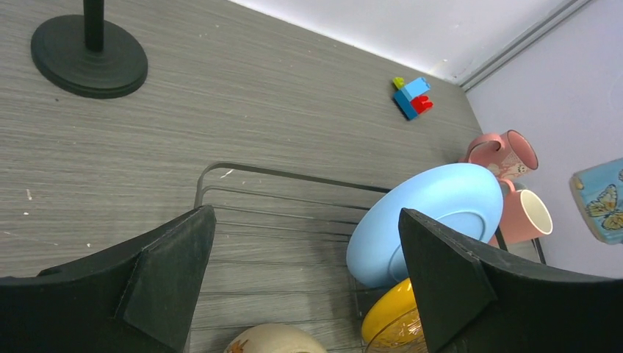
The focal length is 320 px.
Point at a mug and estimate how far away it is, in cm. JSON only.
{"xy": [502, 152], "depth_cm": 57.9}
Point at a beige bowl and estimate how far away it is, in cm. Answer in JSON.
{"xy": [269, 337], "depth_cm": 25.6}
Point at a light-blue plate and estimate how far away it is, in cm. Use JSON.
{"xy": [452, 193], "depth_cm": 31.0}
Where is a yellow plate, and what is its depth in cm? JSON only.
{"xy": [397, 303], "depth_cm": 31.1}
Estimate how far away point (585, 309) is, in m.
0.050
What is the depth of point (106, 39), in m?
0.367
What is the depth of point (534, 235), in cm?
52.9
